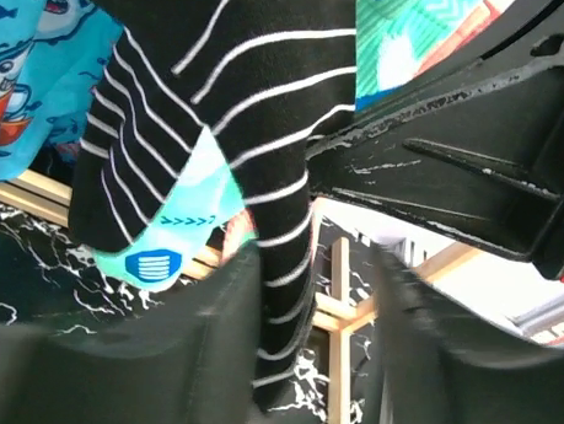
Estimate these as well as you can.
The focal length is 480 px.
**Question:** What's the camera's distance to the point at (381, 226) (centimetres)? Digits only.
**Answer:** 80.7

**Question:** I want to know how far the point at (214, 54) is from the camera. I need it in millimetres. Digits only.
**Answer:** 124

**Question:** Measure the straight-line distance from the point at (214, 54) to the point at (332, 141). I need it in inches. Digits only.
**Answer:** 1.6

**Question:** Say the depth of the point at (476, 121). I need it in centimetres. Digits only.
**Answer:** 13.4

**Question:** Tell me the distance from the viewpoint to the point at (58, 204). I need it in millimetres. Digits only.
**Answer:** 479

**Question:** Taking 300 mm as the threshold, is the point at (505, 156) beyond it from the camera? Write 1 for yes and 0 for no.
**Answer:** 0

